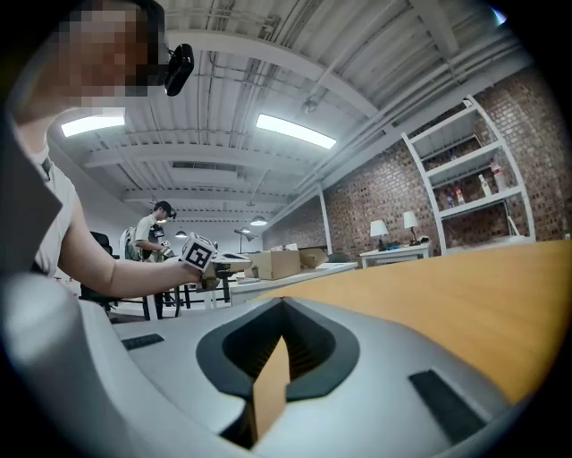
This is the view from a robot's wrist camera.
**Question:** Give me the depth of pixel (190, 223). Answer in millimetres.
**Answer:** 4466 millimetres

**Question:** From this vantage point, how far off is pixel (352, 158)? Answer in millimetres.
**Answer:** 2423 millimetres

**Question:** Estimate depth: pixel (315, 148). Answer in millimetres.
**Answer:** 2559 millimetres

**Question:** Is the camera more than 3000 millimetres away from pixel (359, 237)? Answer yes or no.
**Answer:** no

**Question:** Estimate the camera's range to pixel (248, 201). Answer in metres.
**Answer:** 4.068 metres

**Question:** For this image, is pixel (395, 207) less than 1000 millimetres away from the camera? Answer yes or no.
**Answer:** no

